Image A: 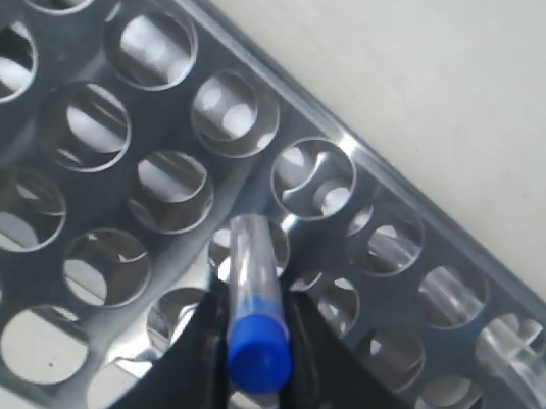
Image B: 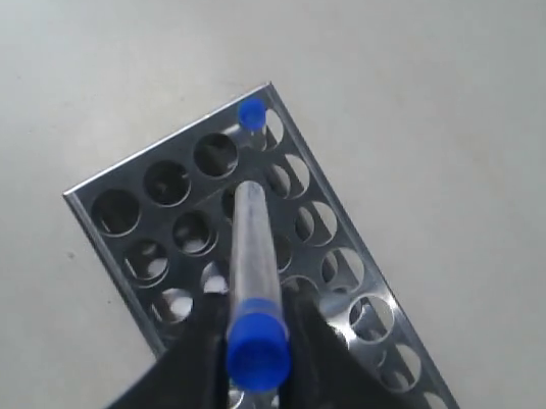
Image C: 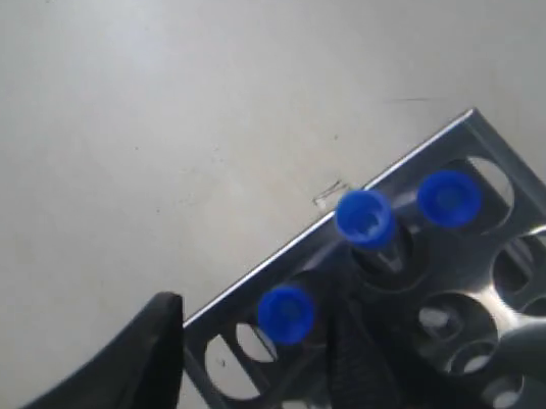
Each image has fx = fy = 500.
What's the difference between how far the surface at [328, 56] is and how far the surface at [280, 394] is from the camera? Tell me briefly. By about 9.1 cm.
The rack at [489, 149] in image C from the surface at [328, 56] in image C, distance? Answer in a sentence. The distance is about 11.5 cm.
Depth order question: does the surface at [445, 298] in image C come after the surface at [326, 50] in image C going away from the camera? No.
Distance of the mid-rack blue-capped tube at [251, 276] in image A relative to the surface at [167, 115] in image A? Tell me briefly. Around 4.3 cm, point to point.
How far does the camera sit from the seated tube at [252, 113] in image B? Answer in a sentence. It's roughly 20.2 cm from the lens.
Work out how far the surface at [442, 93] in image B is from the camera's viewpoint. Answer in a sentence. I'd say 35.6 cm.
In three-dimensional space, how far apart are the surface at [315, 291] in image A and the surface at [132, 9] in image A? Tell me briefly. Roughly 8.6 cm in a straight line.
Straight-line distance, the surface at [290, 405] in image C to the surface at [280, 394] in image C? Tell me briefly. Estimated: 0.6 cm.
